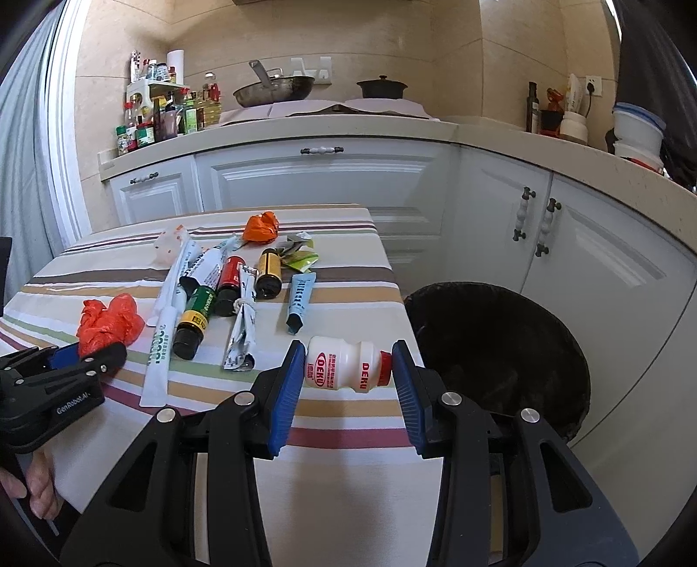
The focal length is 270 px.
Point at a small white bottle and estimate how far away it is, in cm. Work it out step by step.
Location: (346, 365)
Opposite edges: (346, 387), (351, 343)
Size in the image = sqrt((351 - 346)^2 + (387 - 343)^2) = 44 px
Physical size ≈ 2.0 cm
Depth = focal length * physical size / size in the image = 270 * 2.0 / 44 = 12.3 cm
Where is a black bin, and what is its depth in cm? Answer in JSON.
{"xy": [500, 349], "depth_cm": 37.1}
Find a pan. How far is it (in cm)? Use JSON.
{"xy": [274, 89], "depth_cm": 71.4}
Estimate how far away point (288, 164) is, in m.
0.703
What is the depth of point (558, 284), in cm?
39.0
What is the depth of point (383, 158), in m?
0.716
